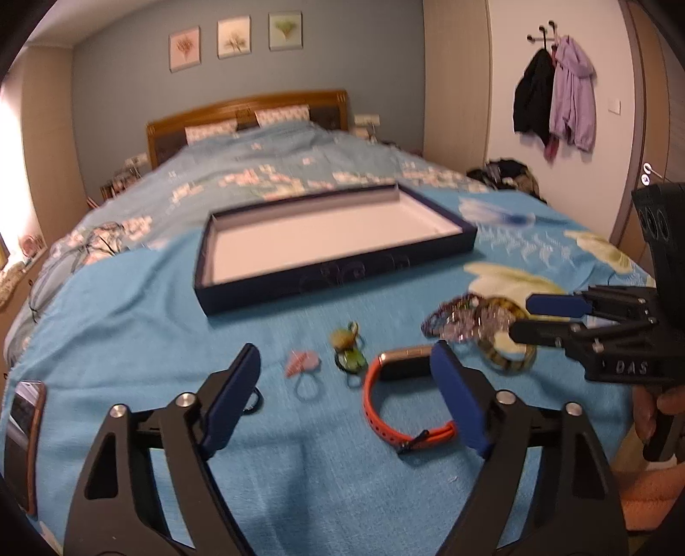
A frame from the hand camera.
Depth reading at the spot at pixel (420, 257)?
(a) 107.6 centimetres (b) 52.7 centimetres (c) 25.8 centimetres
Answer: (c) 25.8 centimetres
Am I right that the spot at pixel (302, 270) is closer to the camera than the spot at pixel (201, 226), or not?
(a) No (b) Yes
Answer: (b) Yes
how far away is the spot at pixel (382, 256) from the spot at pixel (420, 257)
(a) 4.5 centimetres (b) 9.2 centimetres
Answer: (a) 4.5 centimetres
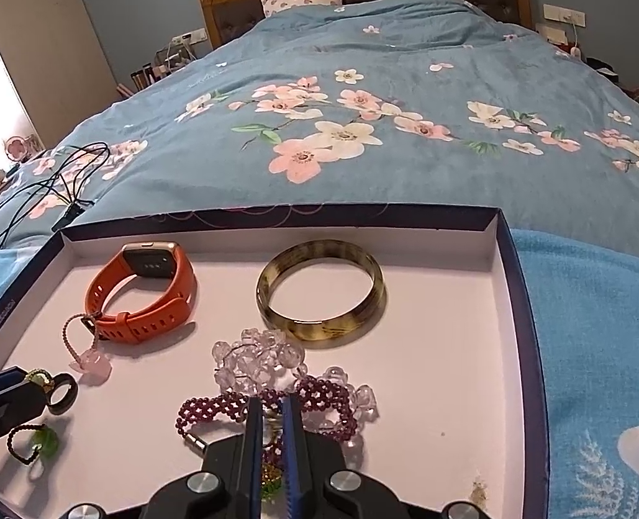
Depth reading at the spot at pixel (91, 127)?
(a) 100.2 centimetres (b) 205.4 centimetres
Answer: (a) 100.2 centimetres
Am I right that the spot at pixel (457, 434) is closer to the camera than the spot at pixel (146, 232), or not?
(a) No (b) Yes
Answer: (b) Yes
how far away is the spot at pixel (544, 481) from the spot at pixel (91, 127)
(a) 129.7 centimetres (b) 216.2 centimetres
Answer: (a) 129.7 centimetres
